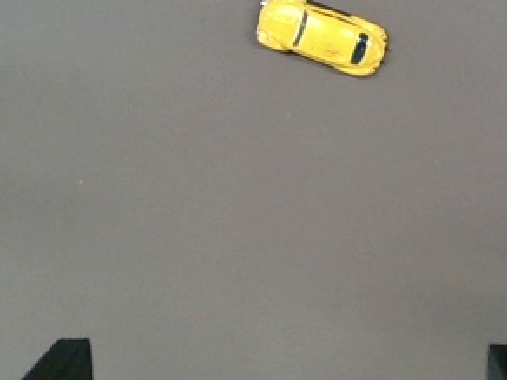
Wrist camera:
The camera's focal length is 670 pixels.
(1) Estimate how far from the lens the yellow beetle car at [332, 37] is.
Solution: 53.8 cm
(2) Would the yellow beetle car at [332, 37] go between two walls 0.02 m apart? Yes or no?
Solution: No
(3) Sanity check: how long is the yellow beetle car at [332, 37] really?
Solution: 10.6 cm
